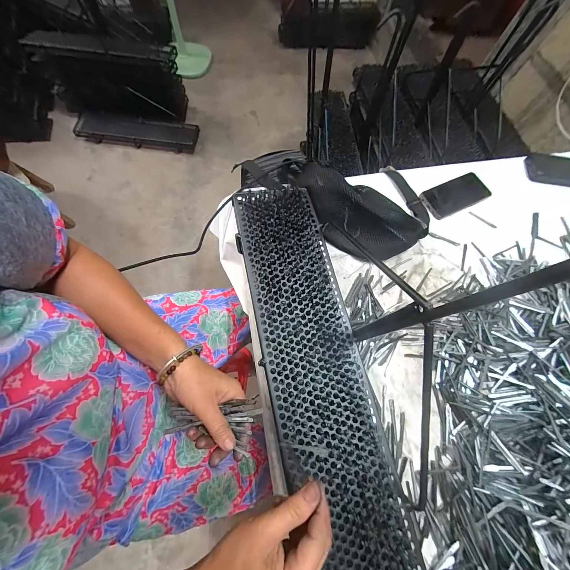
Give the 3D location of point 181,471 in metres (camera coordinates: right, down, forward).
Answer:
(-0.161, 0.288, 0.378)

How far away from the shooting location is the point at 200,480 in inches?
15.28

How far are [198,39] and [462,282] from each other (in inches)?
70.98

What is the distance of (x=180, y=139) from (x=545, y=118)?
4.854 feet

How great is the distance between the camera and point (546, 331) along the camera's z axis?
1.512ft

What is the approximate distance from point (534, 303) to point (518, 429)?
0.248 meters

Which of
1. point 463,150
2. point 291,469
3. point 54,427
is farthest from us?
point 463,150

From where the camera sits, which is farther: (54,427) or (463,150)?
(463,150)

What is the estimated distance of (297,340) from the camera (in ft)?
1.194

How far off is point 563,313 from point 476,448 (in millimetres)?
322

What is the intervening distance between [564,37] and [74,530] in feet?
5.493

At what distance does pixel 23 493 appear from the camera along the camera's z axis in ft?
0.623

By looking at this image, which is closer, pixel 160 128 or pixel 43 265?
pixel 43 265

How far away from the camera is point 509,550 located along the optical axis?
0.342 m

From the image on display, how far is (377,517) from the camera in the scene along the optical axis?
0.299m

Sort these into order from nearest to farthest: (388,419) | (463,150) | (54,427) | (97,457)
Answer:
(54,427) → (97,457) → (388,419) → (463,150)

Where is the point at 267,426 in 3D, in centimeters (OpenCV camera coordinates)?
(-2.9, 22.4, 39.0)

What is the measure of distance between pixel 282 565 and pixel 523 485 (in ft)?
1.297

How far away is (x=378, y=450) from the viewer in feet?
1.057

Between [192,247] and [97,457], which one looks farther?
[192,247]

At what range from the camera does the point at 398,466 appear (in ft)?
1.240

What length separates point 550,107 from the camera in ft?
2.865

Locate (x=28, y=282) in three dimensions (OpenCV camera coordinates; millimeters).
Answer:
(-248, -3, 237)
